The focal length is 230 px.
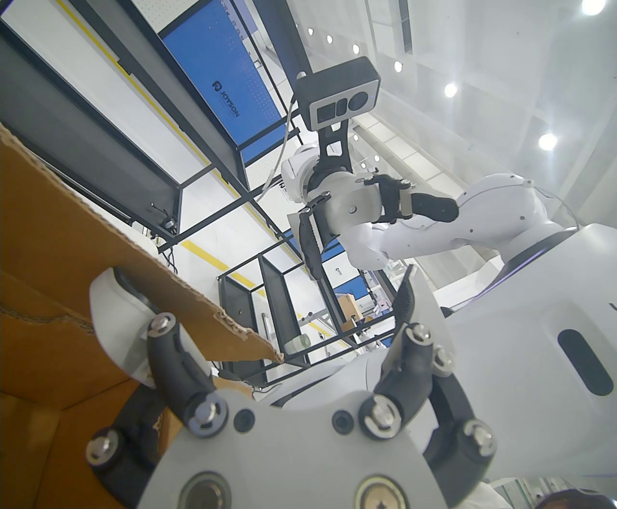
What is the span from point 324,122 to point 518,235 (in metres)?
0.36

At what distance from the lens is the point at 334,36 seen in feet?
16.19

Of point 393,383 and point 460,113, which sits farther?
point 460,113

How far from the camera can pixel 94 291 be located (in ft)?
0.26

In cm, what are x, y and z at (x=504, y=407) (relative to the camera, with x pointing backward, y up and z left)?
(-25.7, -17.9, -25.4)

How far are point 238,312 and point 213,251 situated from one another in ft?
1.88

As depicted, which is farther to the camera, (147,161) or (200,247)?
(200,247)

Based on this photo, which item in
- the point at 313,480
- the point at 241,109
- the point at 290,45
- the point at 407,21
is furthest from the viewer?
the point at 407,21

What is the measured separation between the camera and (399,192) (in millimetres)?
205

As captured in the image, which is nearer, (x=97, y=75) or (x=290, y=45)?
(x=290, y=45)

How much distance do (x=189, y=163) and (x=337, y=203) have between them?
2628 millimetres

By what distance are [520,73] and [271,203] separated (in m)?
4.45

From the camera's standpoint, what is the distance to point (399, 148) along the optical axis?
17.305ft

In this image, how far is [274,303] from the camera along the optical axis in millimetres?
1507

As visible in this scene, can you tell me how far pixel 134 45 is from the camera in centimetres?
49.7

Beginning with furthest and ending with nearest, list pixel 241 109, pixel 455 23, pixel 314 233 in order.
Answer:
1. pixel 455 23
2. pixel 241 109
3. pixel 314 233

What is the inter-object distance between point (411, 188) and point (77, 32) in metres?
2.89

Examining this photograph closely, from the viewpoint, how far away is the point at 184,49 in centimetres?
190.4

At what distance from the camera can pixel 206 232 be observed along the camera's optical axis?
2007 mm

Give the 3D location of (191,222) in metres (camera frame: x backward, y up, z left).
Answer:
(-1.904, 0.301, 0.856)

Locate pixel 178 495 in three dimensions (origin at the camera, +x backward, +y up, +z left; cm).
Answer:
(-4.5, -5.0, 2.5)

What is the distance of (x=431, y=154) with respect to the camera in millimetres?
5204

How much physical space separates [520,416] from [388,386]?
33.0 centimetres
